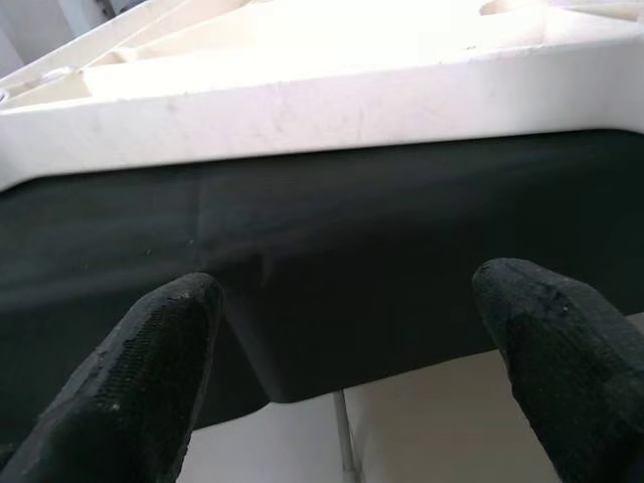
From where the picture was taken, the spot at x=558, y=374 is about 6.7 cm away.
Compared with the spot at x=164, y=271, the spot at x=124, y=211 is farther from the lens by 2.7 cm.
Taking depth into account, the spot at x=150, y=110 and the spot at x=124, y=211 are 4.9 cm apart.
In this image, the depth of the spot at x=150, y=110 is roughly 19.1 cm.
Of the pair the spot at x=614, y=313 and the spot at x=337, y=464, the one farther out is the spot at x=337, y=464.
